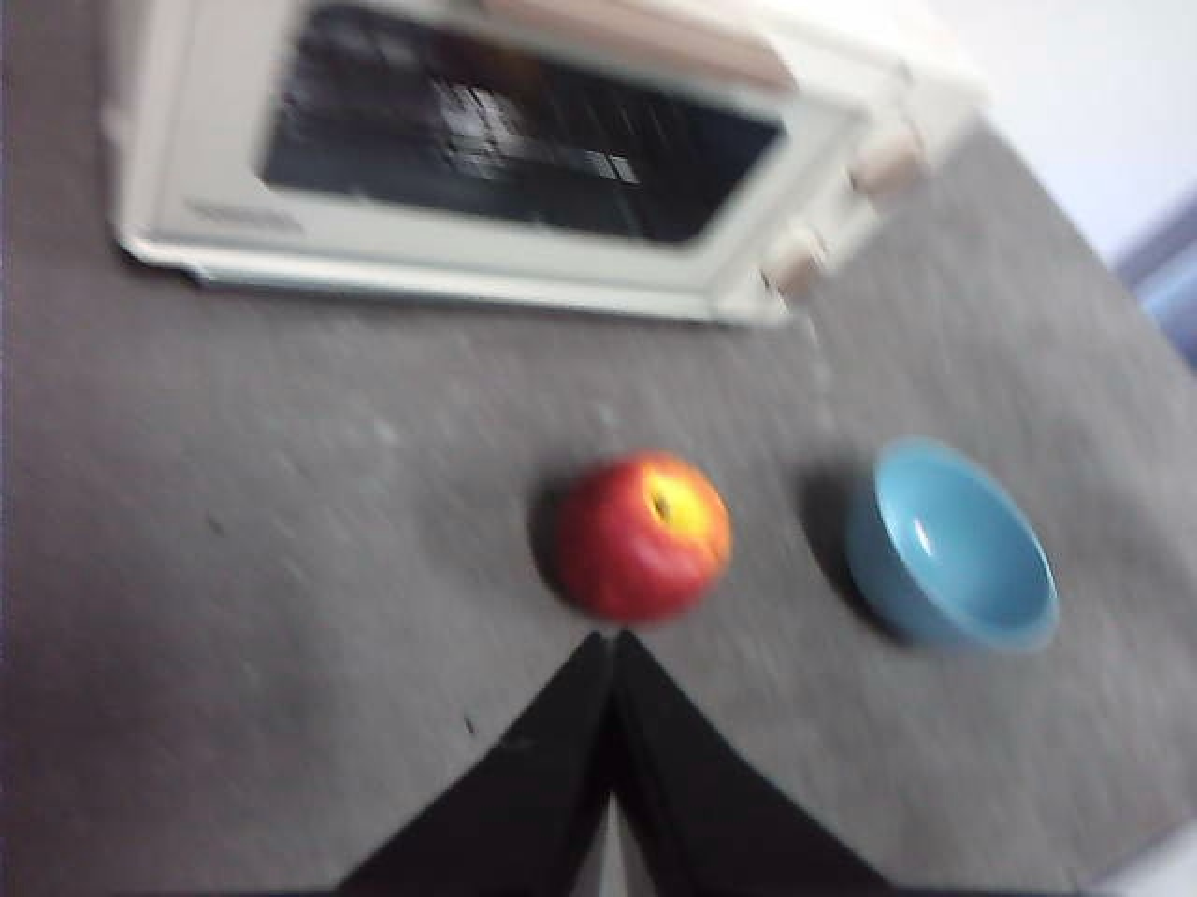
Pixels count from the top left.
the apple @ column 642, row 522 real width:
8 cm.
measured depth of the blue bowl @ column 945, row 555:
51 cm.
the cream Toshiba oven @ column 251, row 111 range from camera:
30 cm.
